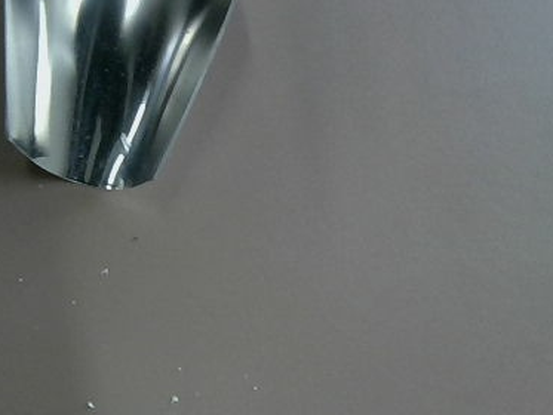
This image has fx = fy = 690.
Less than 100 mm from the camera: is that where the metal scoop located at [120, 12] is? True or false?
false

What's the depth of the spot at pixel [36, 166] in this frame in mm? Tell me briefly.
I'd say 308 mm.

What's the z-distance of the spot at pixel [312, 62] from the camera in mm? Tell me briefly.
It's about 322 mm away.

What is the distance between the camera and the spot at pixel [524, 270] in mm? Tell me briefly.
It's about 338 mm away.

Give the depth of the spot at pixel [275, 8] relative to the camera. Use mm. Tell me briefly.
Depth: 319 mm.

